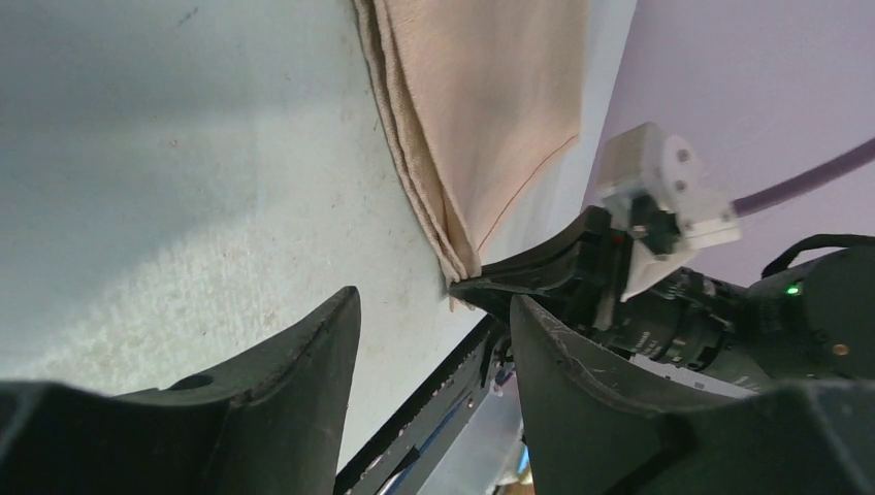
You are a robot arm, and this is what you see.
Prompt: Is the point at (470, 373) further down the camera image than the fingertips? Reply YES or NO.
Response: YES.

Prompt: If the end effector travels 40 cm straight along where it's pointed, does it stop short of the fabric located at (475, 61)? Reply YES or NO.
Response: NO.

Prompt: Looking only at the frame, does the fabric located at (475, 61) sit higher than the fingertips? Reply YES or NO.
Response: YES.

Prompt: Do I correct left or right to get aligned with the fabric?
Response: Right.

